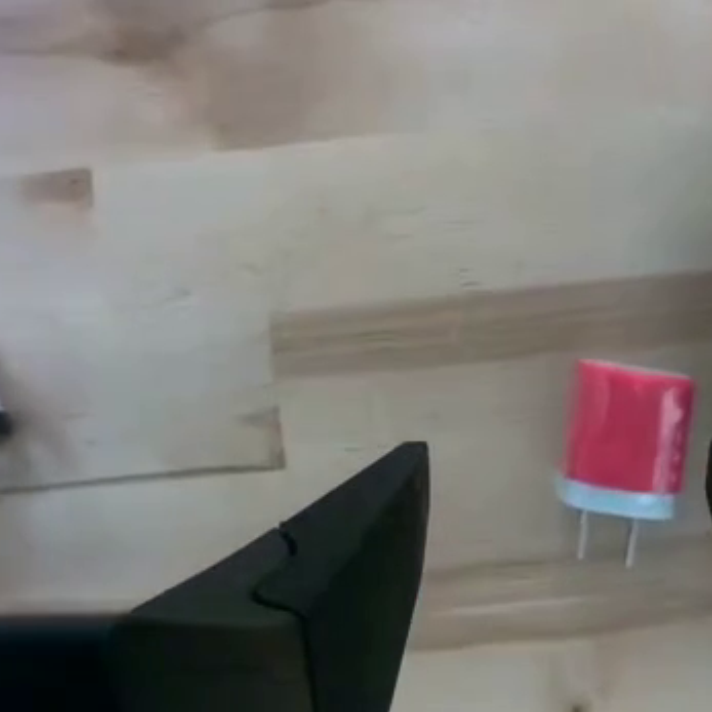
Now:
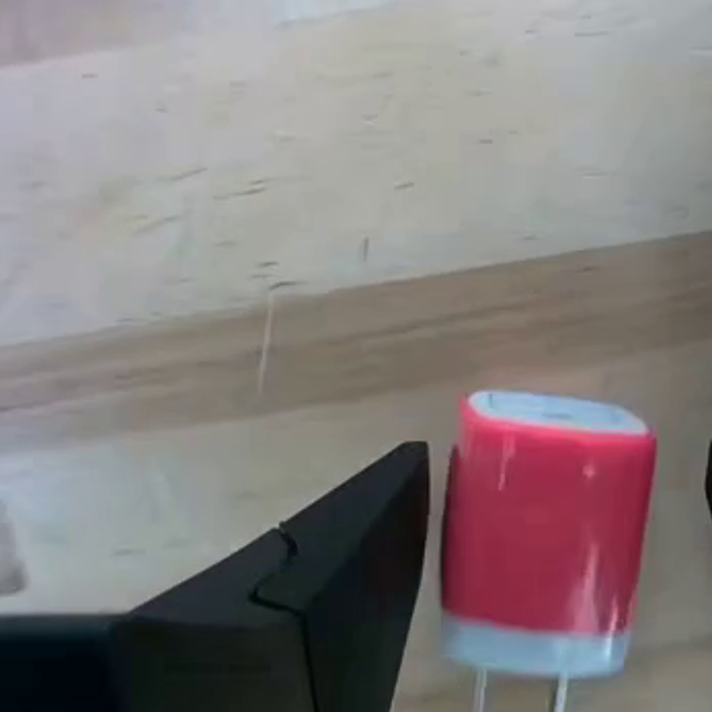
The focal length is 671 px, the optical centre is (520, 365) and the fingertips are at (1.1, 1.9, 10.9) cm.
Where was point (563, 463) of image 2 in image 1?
[645, 389]
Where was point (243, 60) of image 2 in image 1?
[453, 147]
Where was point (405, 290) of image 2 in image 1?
[542, 292]
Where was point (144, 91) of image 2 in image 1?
[393, 161]
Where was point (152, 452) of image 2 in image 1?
[378, 384]
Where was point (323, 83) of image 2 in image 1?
[500, 164]
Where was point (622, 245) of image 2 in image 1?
[663, 272]
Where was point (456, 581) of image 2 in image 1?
[574, 459]
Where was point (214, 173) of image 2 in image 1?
[430, 214]
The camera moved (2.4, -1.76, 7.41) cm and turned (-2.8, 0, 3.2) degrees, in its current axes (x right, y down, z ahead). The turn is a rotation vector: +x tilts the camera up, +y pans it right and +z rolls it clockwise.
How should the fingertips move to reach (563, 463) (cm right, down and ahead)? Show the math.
Match in image 1: (645, 389)
Lens distortion: small
Corrected for the turn = (645, 389) rotated by (2.8, 0, -3.2) degrees = (645, 349)
Parallax in y = 349 - 463 = -114 px
Pixels from centre = 349 - 365 = -16 px
Depth = (focal length × move down - pixels from centre × move ahead) / parallax = (671 × (-1.76) - (-16) × 7.41) / (-114) = (-1180.96 - (-118.56)) / (-114) = -1062.4 / (-114) = 9.3 cm
Right of the camera = (x - centre x) × depth / focal length = (563 - 520) × 9.3 / 671 = 0.6 cm
Down from the camera = (y - centre y) × depth / focal length = (463 - 365) × 9.3 / 671 = 1.4 cm
From the fingertips = (right, down, depth) - fingertips = (0.6, 1.4, 9.3) - (1.1, 1.9, 10.9) = (-0.5, -0.5, -1.6) cm
If I closed now, would that point be between the fingertips? maybe
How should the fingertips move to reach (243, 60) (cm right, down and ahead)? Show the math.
Match in image 1: (453, 147)
Lens distortion: small
Corrected for the turn = (453, 147) rotated by (2.8, 0, -3.2) degrees = (439, 114)
Parallax in x = 439 - 243 = 196 px
Pixels from centre = 439 - 520 = -81 px
Depth = (focal length × move right - pixels from centre × move ahead) / parallax = (671 × 2.4 - (-81) × 7.41) / 196 = (1610.4 - (-600.21)) / 196 = 2210.61 / 196 = 11.3 cm
Right of the camera = (x - centre x) × depth / focal length = (243 - 520) × 11.3 / 671 = -4.7 cm
Down from the camera = (y - centre y) × depth / focal length = (60 - 365) × 11.3 / 671 = -5.1 cm
From the fingertips = (right, down, depth) - fingertips = (-4.7, -5.1, 11.3) - (1.1, 1.9, 10.9) = (-5.8, -7.0, 0.4) cm
If I closed now, would that point be between the fingertips? no
